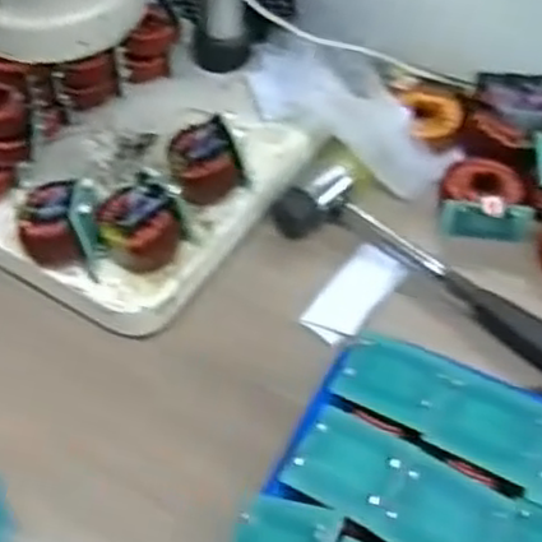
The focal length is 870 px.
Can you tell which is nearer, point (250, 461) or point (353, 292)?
point (250, 461)

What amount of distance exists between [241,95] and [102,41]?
20.2 centimetres

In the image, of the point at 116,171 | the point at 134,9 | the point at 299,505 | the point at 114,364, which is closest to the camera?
the point at 299,505

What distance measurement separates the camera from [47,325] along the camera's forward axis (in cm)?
52.1

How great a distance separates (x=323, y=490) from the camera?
0.40 meters

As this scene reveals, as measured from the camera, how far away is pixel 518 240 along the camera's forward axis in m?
0.56

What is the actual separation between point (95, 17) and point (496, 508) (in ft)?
0.95

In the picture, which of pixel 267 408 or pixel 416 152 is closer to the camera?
pixel 267 408

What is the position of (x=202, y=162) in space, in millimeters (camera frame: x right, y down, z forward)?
(-42, -66, 527)

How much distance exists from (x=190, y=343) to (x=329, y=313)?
84 mm

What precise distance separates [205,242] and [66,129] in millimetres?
146

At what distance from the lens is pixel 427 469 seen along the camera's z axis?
1.337 ft

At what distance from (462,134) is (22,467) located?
358mm

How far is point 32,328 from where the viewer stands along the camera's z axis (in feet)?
1.71

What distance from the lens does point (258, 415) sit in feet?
1.53

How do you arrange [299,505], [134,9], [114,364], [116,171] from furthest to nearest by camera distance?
[116,171]
[114,364]
[134,9]
[299,505]

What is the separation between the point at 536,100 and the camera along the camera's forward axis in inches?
23.63

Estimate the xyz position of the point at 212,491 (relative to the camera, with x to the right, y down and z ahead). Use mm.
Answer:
(-30, 109, 442)

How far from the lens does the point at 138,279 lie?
506 millimetres

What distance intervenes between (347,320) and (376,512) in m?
0.15

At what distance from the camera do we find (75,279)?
1.663 feet

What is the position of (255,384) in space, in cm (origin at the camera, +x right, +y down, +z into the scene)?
(-0.9, 6.1, 48.2)

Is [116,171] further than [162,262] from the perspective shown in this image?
Yes
